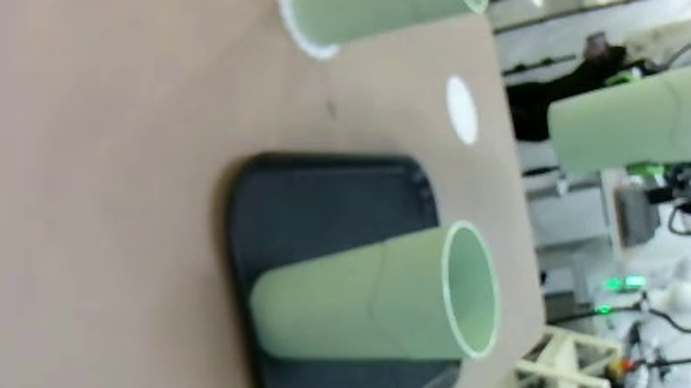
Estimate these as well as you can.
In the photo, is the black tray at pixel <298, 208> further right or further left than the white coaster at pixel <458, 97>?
Left
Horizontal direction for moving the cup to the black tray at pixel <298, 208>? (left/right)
Left
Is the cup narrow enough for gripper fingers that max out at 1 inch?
Nope
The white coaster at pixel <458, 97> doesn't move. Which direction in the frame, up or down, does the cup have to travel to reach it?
Up
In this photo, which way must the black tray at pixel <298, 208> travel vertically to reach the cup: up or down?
Down
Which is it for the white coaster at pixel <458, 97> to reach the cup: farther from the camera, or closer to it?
Closer
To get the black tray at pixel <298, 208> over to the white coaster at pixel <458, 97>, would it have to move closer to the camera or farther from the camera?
Farther
